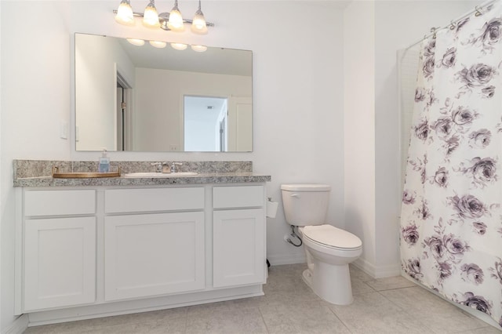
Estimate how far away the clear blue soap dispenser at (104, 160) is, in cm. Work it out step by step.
Edge pixels: (105, 148), (102, 173)
True span ≈ 16.3 cm
Span in the image = √((105 − 102)² + (173 − 148)²) = 25 px
Focal length ≈ 230 px
Distance from the camera = focal length × true span ÷ span in the image = 230 × 16.3 ÷ 25 = 150.0 cm
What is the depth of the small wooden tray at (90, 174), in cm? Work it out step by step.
Edge pixels: (52, 172), (120, 173)
True span ≈ 37.2 cm
Span in the image = √((120 − 52)² + (173 − 172)²) = 68 px
Distance from the camera = focal length × true span ÷ span in the image = 230 × 37.2 ÷ 68 = 125.8 cm
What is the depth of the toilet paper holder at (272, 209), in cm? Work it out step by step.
Edge pixels: (271, 198), (269, 218)
True span ≈ 13.6 cm
Span in the image = √((271 − 269)² + (218 − 198)²) = 20 px
Distance from the camera = focal length × true span ÷ span in the image = 230 × 13.6 ÷ 20 = 156.4 cm
